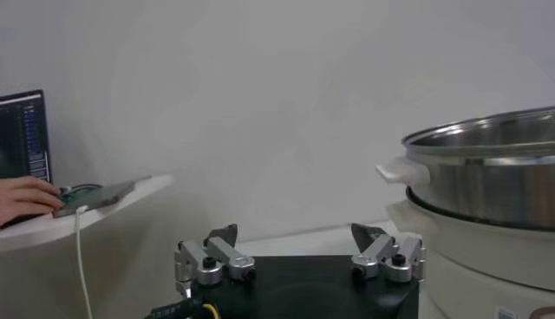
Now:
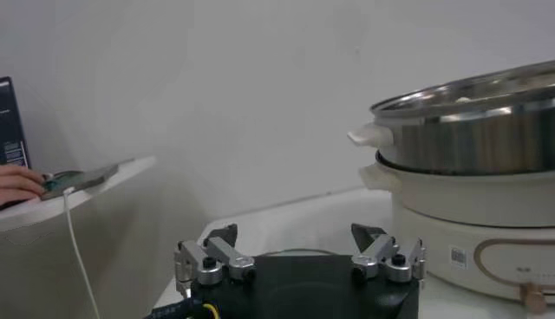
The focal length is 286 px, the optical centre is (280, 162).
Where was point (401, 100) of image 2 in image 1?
[437, 131]
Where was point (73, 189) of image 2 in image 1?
[86, 208]
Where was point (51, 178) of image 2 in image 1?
[69, 191]
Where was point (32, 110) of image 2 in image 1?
[59, 122]
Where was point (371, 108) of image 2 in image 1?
[403, 140]
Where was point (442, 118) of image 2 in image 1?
[487, 160]
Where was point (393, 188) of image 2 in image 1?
[427, 232]
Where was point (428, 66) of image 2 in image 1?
[461, 95]
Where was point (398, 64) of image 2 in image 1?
[428, 92]
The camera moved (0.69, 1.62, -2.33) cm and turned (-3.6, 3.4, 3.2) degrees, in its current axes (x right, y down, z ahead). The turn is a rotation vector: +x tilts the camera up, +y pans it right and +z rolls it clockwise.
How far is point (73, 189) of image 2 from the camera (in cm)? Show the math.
Match in image 1: (86, 208)
Lens distortion: small
Corrected for the turn = (86, 208) rotated by (3.6, -3.4, -3.2) degrees = (65, 203)
Shift in y = 203 − 189 = 14 px
Pixels from centre = 203 − 162 = 41 px
Depth = (focal length × move down − pixels from centre × move ahead) / shift = (286 × 1.62 − 41 × (-2.33)) / 14 = (463.32 − (-95.53)) / 14 = 558.85 / 14 = 39.9 cm
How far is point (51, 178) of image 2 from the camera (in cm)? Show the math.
Match in image 1: (69, 191)
Lens distortion: small
Corrected for the turn = (69, 191) rotated by (3.6, -3.4, -3.2) degrees = (44, 187)
Shift in y = 187 − 178 = 9 px, too small to triangulate
Depth ≈ 57.1 cm
